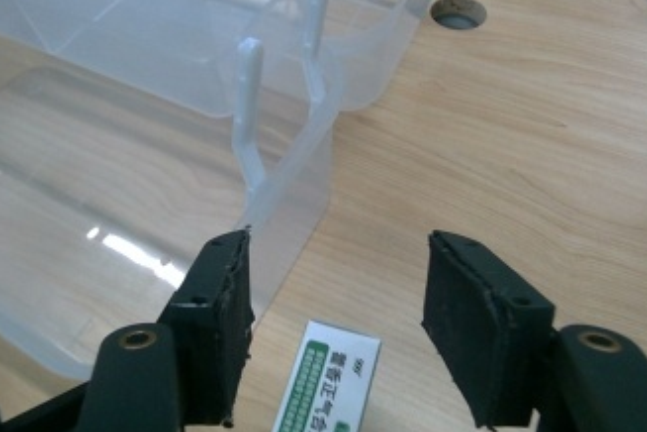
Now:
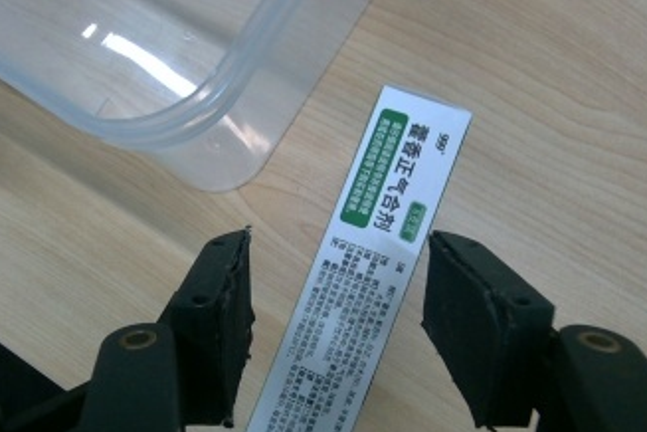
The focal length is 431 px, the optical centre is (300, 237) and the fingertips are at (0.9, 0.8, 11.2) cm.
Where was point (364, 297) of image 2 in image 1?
out of view
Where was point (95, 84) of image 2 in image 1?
[79, 306]
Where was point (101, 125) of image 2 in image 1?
[72, 366]
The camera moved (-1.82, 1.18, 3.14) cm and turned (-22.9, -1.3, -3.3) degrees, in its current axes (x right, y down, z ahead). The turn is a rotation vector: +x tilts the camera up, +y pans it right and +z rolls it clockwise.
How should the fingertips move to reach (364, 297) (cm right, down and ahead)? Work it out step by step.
Same point in image 1: out of view, so can't triangulate
Depth ≈ 12.4 cm
Right of the camera = (x - centre x) * depth / focal length = (364 - 300) * 12.4 / 431 = 1.8 cm
Down from the camera = (y - centre y) * depth / focal length = (297 - 237) * 12.4 / 431 = 1.7 cm
Offset = (right, down, depth) - fingertips = (1.8, 1.7, 12.4) - (0.9, 0.8, 11.2) = (0.9, 0.9, 1.2) cm
Is that point where the fingertips would close? maybe
